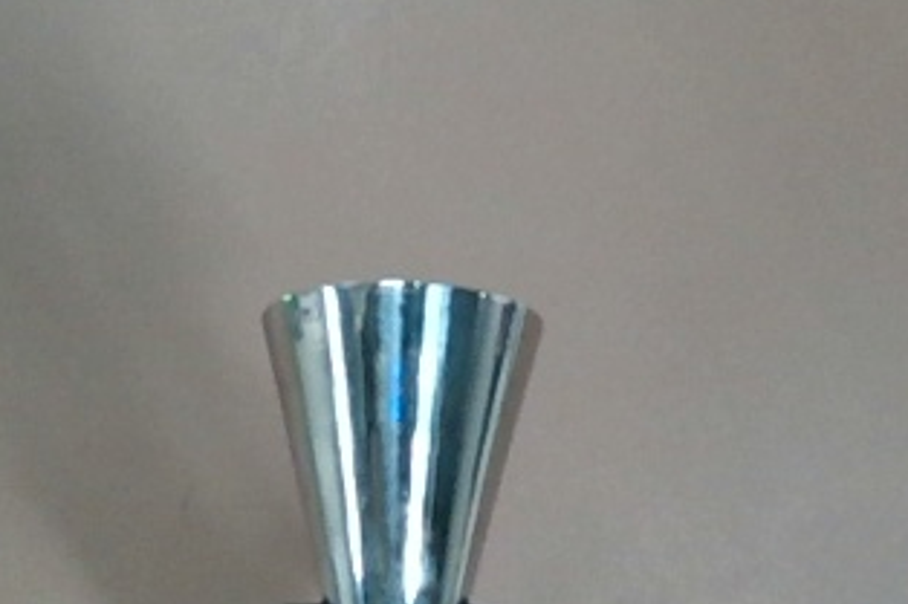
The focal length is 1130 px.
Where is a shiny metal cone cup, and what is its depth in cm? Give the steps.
Location: (400, 371)
Edge pixels: (391, 281), (462, 602)
Apparent size = √((462 - 391)² + (602 - 281)²) = 329 px
Actual size ≈ 4.3 cm
Distance = focal length · actual size / apparent size = 1130 · 4.3 / 329 = 14.8 cm
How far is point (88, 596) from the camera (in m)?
0.353
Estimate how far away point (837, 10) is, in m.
0.382
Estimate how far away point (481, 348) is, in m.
0.143
